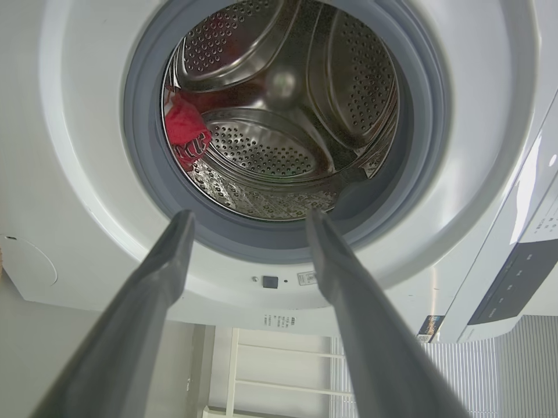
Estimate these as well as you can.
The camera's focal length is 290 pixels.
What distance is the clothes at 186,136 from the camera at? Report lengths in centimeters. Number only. 45.7
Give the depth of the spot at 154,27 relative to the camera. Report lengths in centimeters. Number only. 25.3
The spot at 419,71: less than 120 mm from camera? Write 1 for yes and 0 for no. 0
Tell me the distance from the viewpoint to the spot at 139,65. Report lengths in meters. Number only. 0.272
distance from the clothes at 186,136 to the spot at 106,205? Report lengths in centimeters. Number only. 16.7
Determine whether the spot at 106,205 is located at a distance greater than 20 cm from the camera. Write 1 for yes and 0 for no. 1
